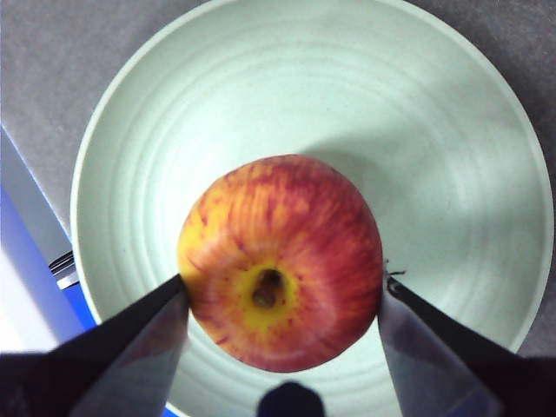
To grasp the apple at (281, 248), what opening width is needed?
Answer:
Approx. 5.9 centimeters.
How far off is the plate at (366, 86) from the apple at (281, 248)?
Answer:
Approx. 9.4 centimeters.
